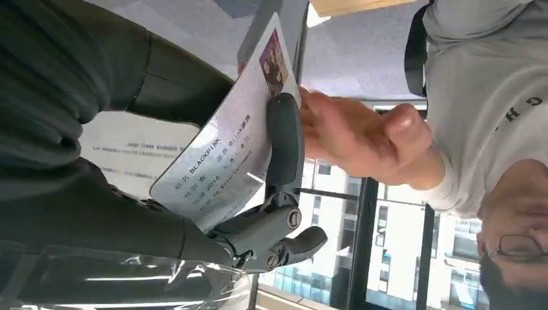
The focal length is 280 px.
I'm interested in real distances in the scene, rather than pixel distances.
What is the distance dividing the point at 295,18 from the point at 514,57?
3.207 ft

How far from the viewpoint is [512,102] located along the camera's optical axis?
0.57 m

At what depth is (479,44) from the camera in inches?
26.26

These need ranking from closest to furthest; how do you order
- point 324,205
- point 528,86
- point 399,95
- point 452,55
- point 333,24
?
point 528,86 → point 452,55 → point 333,24 → point 399,95 → point 324,205

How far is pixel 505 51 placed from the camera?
0.61 m

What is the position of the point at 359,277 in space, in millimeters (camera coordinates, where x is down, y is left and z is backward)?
(1267, -893, -2924)

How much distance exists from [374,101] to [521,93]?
273.2 cm

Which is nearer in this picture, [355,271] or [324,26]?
[324,26]

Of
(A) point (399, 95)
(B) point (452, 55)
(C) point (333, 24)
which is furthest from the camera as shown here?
(A) point (399, 95)

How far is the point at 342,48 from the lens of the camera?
216.6cm

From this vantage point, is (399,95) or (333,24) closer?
(333,24)

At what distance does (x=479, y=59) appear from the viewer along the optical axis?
25.60 inches

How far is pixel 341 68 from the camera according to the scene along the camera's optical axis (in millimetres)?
2483

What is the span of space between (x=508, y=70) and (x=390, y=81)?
2167 mm

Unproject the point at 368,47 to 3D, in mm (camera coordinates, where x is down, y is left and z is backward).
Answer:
(-829, -710, -2102)

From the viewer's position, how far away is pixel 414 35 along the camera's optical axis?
0.86 metres

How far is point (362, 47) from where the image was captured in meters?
2.11

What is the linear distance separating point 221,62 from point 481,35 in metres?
2.37

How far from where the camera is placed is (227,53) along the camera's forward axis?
98.49 inches

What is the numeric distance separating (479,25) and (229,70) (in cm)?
249.5

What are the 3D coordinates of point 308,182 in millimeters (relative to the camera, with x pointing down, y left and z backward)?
(355, -474, -3913)

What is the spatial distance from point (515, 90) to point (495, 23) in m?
0.17

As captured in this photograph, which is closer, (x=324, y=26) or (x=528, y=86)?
(x=528, y=86)
